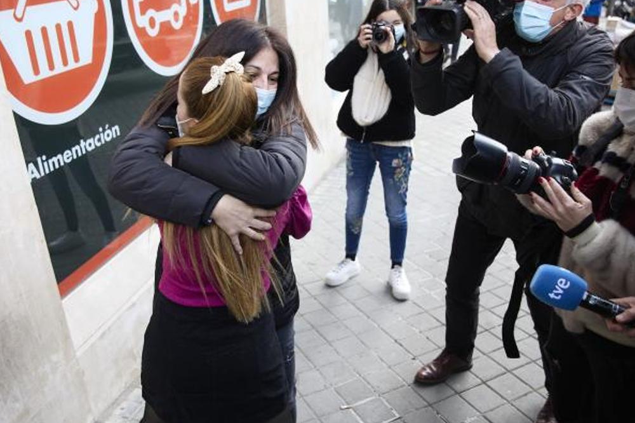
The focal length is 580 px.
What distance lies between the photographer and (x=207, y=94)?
146 centimetres

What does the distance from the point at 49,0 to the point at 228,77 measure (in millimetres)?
1650

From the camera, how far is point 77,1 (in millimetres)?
2766

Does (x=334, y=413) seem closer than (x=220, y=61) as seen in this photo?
No

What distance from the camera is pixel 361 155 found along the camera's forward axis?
3.79 metres

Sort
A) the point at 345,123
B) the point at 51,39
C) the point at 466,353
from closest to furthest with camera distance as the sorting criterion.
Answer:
the point at 51,39, the point at 466,353, the point at 345,123

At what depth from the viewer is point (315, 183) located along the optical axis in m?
5.99

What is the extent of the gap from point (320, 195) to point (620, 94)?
407 cm

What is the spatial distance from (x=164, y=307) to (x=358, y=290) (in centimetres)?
237

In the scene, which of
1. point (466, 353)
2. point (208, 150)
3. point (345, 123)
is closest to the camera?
point (208, 150)

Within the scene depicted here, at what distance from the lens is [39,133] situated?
258cm

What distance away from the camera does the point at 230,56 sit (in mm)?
1686

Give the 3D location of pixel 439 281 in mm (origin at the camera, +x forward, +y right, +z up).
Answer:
(4061, 833, -481)

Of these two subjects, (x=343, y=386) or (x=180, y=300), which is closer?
(x=180, y=300)

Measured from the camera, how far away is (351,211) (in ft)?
12.9

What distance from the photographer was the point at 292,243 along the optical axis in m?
4.72

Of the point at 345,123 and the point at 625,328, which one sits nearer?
the point at 625,328

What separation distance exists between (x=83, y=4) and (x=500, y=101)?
6.73 ft

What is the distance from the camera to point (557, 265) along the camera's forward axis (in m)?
2.05

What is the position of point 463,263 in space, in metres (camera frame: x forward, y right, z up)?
(2.76, 0.68, -0.24)

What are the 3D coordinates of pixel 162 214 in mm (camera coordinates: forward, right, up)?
(1496, -405, -7)

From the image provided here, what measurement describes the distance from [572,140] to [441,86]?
573 mm

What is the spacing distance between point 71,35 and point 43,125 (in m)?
0.48
